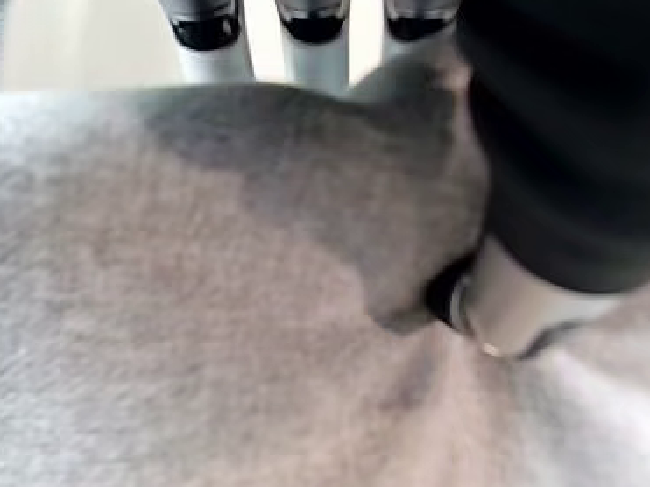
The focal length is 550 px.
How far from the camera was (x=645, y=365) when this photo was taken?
121 mm

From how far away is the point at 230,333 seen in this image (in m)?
0.112

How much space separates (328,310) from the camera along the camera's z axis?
0.114 m

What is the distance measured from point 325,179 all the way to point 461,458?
0.067m

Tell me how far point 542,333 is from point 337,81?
0.091 m

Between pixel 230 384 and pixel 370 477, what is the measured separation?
0.034m

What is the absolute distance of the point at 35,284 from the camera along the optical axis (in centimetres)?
10.9

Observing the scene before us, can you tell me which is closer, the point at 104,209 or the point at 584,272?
the point at 584,272

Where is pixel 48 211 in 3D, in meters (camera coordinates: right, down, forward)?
(-0.051, -0.006, 0.112)

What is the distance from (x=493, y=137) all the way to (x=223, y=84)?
0.069m

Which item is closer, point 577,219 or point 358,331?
point 577,219

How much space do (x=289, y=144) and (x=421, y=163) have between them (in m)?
0.028

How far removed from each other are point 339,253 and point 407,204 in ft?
0.058

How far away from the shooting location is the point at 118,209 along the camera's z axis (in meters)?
0.113

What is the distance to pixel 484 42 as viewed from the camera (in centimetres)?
6.2

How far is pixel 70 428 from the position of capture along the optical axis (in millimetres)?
105

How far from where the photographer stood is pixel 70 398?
106 millimetres

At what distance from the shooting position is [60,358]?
108 mm

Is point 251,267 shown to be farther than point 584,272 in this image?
Yes

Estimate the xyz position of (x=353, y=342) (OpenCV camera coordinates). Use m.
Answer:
(0.006, 0.020, 0.114)

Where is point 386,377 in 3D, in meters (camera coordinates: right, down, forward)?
(0.013, 0.028, 0.116)
